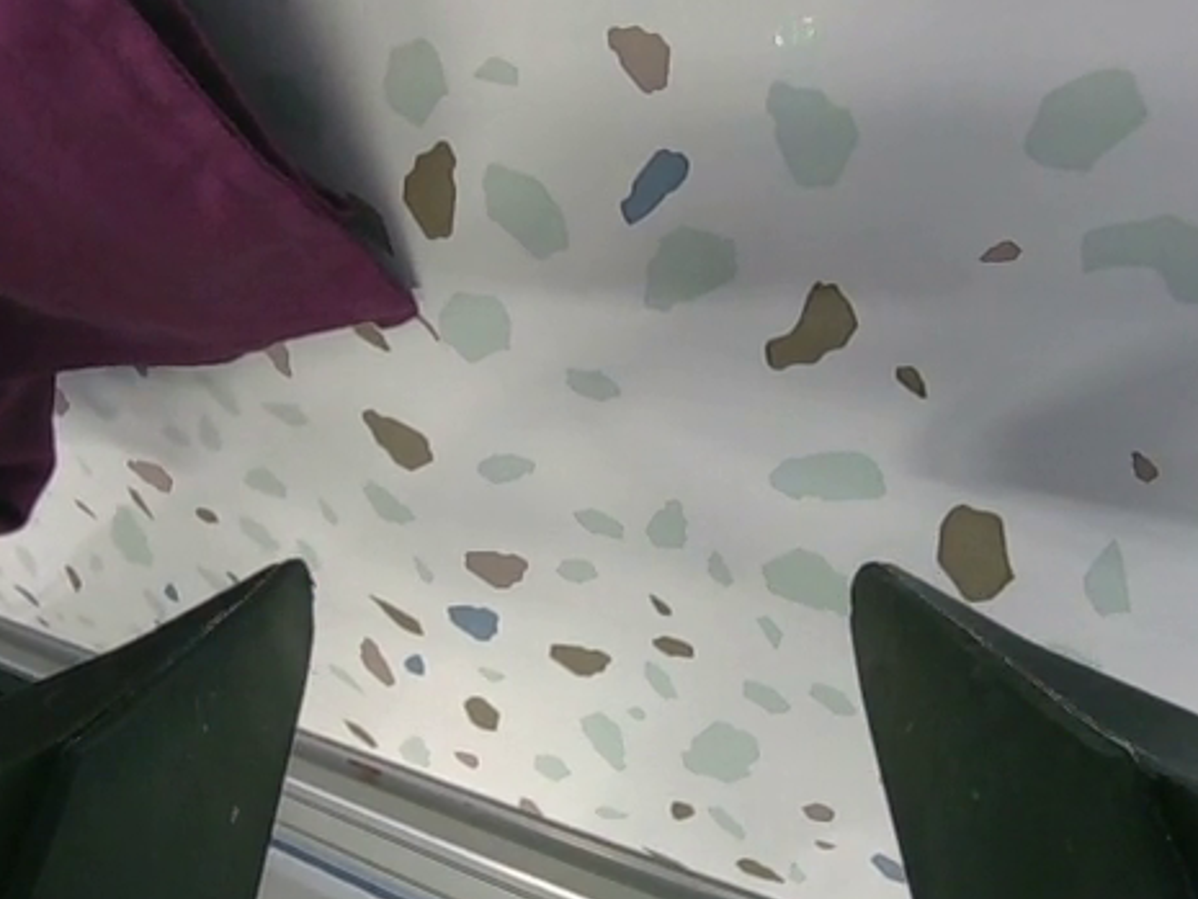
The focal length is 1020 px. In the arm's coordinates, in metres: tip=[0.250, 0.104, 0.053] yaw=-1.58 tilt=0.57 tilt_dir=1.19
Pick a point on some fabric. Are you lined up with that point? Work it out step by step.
Fabric: at (16, 184)
Spot straight below the gripper: (719, 421)
Error right in the image ≈ -0.109 m
Error up in the image ≈ 0.039 m
Image right, in the arm's axes = (cos(yaw), sin(yaw)) = (cos(-1.58), sin(-1.58)) = (-0.009, -1.000)
Image up, in the arm's axes = (-sin(yaw), cos(yaw)) = (1.000, -0.009)
Move = error right × image right + error up × image up = -0.109 × (-0.009, -1.000) + 0.039 × (1.000, -0.009) = (0.040, 0.109) m
Goal = tip + move = (0.250, 0.104) + (0.040, 0.109) = (0.290, 0.213) m
Distance to move = √(0.040² + 0.109²) = 0.116 m
Lined up (within 0.02 m)? 0.116 ≥ 0.02, so no
